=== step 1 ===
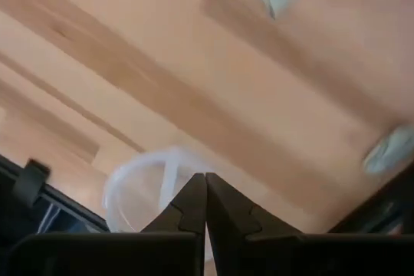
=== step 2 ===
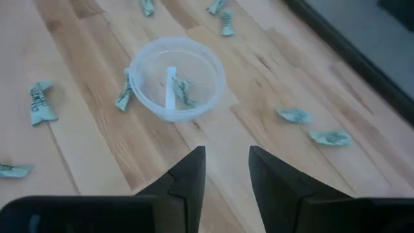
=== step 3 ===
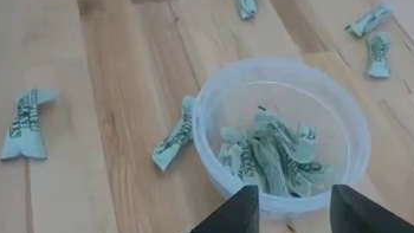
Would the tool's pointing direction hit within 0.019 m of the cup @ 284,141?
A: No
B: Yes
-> A: No
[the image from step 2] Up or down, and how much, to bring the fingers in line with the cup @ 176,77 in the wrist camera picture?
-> up 0.006 m
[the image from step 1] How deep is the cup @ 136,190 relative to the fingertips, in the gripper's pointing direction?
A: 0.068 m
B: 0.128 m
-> B: 0.128 m
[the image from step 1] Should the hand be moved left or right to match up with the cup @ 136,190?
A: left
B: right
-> A: left
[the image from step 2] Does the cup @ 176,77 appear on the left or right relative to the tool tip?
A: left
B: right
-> A: left
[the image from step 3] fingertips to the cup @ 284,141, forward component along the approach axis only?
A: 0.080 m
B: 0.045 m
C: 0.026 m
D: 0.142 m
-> D: 0.142 m
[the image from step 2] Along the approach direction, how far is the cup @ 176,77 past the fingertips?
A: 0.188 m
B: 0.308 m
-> A: 0.188 m
